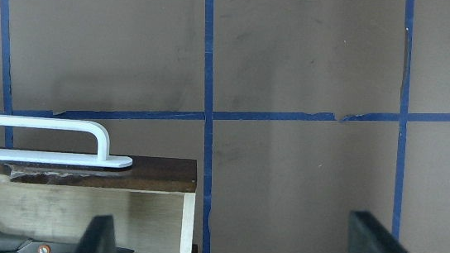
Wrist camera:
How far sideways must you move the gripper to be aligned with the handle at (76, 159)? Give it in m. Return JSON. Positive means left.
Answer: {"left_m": 0.112}
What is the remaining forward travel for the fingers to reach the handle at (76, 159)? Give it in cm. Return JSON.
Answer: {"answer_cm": 14.8}
